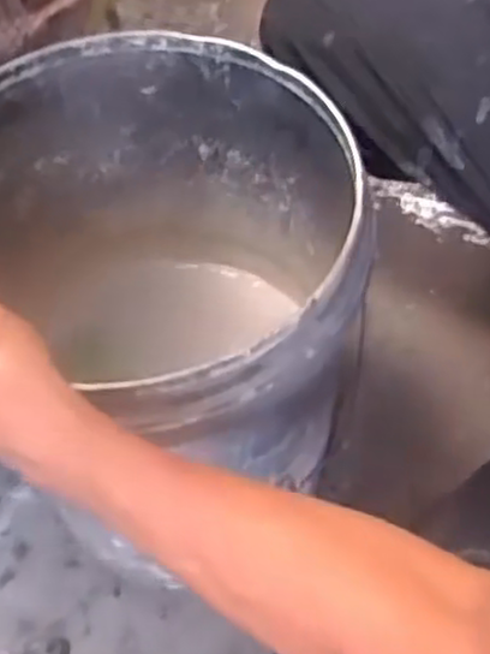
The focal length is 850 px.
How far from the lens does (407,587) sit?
38.7 centimetres

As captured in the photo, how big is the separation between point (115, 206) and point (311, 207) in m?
0.192

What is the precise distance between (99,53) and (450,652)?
469 millimetres

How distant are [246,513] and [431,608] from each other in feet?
0.309

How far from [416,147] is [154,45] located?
0.719ft

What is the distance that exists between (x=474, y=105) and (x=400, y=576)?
1.319 feet

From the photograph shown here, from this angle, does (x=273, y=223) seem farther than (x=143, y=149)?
Yes

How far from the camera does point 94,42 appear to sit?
623 millimetres

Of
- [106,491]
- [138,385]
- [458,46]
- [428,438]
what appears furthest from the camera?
[428,438]

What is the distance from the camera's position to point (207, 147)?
0.692 metres

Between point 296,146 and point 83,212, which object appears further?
point 83,212

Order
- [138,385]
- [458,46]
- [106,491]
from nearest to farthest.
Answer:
1. [106,491]
2. [138,385]
3. [458,46]

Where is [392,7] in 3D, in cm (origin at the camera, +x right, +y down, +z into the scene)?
(11.9, -25.8, 68.7)

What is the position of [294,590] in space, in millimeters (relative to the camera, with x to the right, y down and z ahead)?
(23, 122, 394)

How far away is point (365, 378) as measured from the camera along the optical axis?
881 mm

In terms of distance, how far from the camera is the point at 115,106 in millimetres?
662

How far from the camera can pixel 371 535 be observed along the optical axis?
0.415 m

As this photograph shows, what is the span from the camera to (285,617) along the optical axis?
396mm

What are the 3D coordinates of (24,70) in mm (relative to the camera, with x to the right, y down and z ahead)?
(-157, -183, 611)

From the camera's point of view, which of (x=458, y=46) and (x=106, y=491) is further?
(x=458, y=46)

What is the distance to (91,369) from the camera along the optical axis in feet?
2.519

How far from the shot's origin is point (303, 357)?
49.3 cm

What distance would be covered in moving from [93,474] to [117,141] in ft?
1.174
